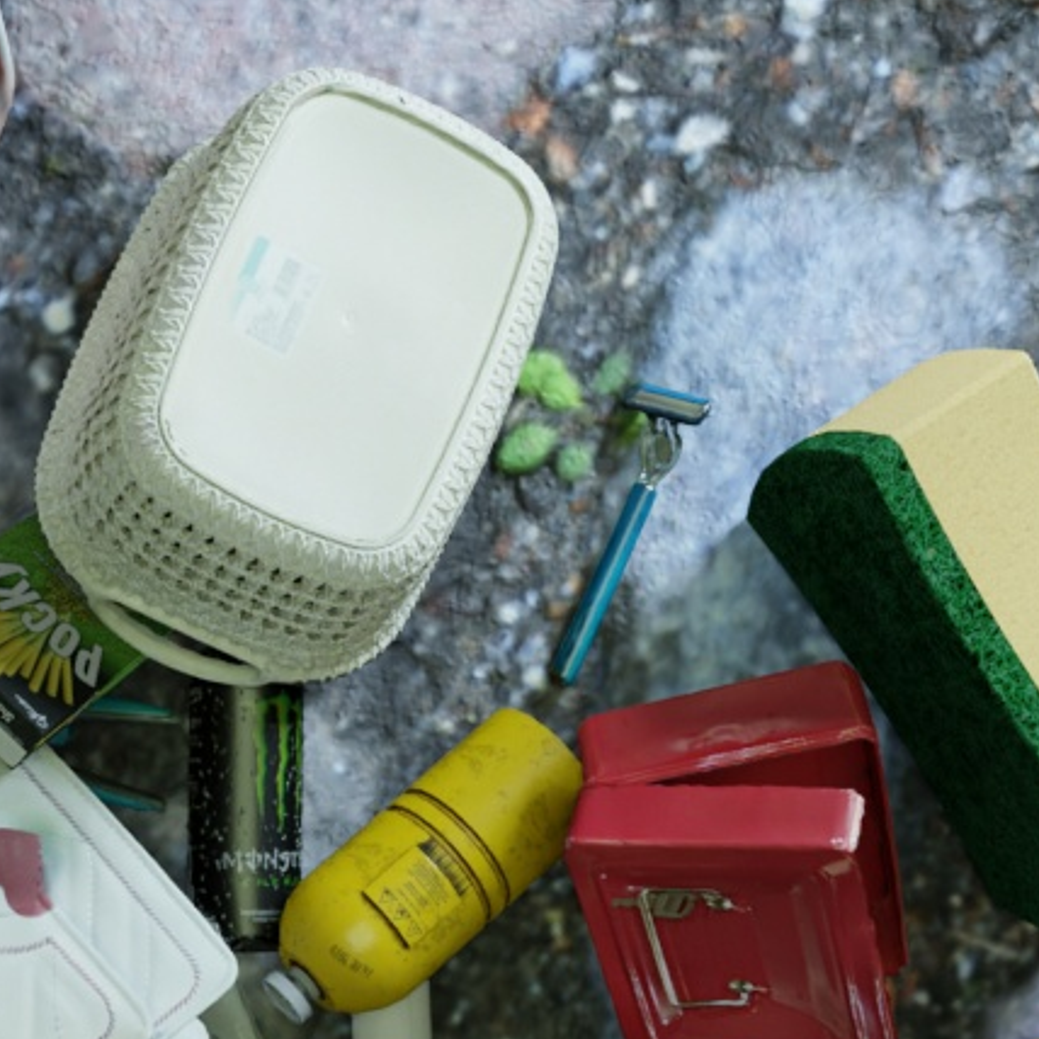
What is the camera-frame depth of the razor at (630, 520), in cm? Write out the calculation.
Edge pixels: (689, 394), (548, 682)
Actual size across the view ≈ 14.8 cm
Apparent size = √((689 − 548)² + (682 − 394)²) = 321 px
Focal length ≈ 2230 px
Distance from the camera = focal length × actual size ÷ apparent size = 2230 × 14.8 ÷ 321 = 102.8 cm
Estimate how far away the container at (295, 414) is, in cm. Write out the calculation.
Edge pixels: (435, 103), (163, 664)
Actual size across the view ≈ 26.4 cm
Apparent size = √((435 − 163)² + (664 − 103)²) = 623 px
Distance from the camera = focal length × actual size ÷ apparent size = 2230 × 26.4 ÷ 623 = 94.5 cm
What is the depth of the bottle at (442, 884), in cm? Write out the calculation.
Edge pixels: (275, 1006), (569, 746)
Actual size across the view ≈ 17.3 cm
Apparent size = √((569 − 275)² + (1006 − 746)²) = 392 px
Distance from the camera = focal length × actual size ÷ apparent size = 2230 × 17.3 ÷ 392 = 98.4 cm
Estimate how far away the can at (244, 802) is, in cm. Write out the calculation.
Edge pixels: (244, 689), (244, 953)
Actual size across the view ≈ 12.0 cm
Apparent size = 953 − 689 = 264 px
Distance from the camera = focal length × actual size ÷ apparent size = 2230 × 12.0 ÷ 264 = 101.4 cm
